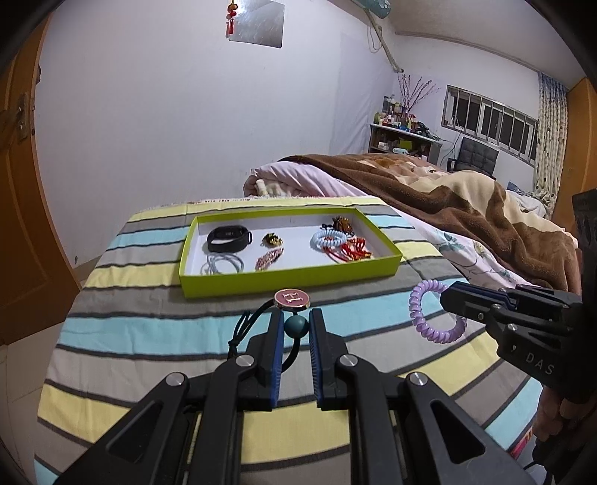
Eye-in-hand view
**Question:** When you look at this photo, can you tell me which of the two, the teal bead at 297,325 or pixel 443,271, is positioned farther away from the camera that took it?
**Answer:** Pixel 443,271 is farther.

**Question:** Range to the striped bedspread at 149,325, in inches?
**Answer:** Around 7.9 in.

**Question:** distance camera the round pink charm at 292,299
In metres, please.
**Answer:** It's roughly 0.126 m from the lens.

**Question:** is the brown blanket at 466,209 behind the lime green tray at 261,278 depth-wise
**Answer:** Yep.

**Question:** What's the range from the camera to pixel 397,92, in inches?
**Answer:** Maybe 78.1 in.

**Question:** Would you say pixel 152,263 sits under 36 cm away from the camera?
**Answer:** Yep.

